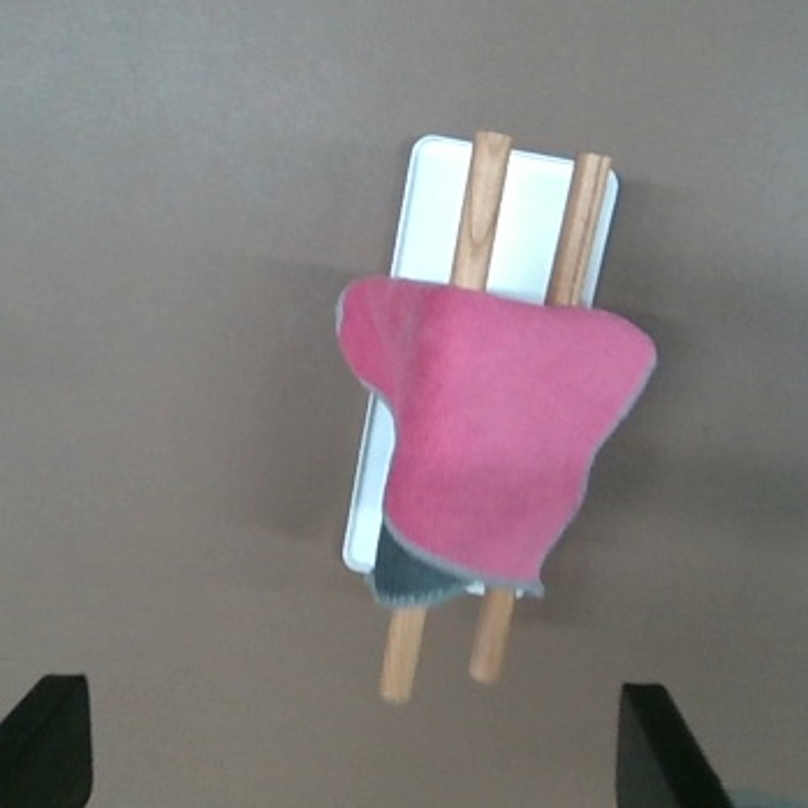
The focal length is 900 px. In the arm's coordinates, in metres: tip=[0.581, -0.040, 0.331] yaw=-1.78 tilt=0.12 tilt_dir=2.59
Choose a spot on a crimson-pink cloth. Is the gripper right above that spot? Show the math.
Crimson-pink cloth: pixel (505, 394)
Spot straight below the gripper: (406, 450)
Error right in the image ≈ 0.040 m
Error up in the image ≈ 0.021 m
Image right, in the arm's axes = (cos(yaw), sin(yaw)) = (cos(-1.78), sin(-1.78)) = (-0.208, -0.978)
Image up, in the arm's axes = (-sin(yaw), cos(yaw)) = (0.978, -0.208)
Move = error right * image right + error up * image up = 0.040 * (-0.208, -0.978) + 0.021 * (0.978, -0.208) = (0.012, -0.043) m
Target = tip + move = (0.581, -0.040) + (0.012, -0.043) = (0.593, -0.083) m
Distance to move = sqrt(0.012^2 + (-0.043)^2) = 0.045 m
Lined up (within 0.02 m)? 0.045 >= 0.02, so no
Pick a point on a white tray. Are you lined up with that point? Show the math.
White tray: pixel (535, 188)
Spot straight below the gripper: (406, 450)
Error right in the image ≈ 0.062 m
Error up in the image ≈ 0.105 m
Image right, in the arm's axes = (cos(yaw), sin(yaw)) = (cos(-1.78), sin(-1.78)) = (-0.208, -0.978)
Image up, in the arm's axes = (-sin(yaw), cos(yaw)) = (0.978, -0.208)
Move = error right * image right + error up * image up = 0.062 * (-0.208, -0.978) + 0.105 * (0.978, -0.208) = (0.090, -0.082) m
Target = tip + move = (0.581, -0.040) + (0.090, -0.082) = (0.671, -0.122) m
Distance to move = sqrt(0.090^2 + (-0.082)^2) = 0.122 m
Lined up (within 0.02 m)? 0.122 >= 0.02, so no
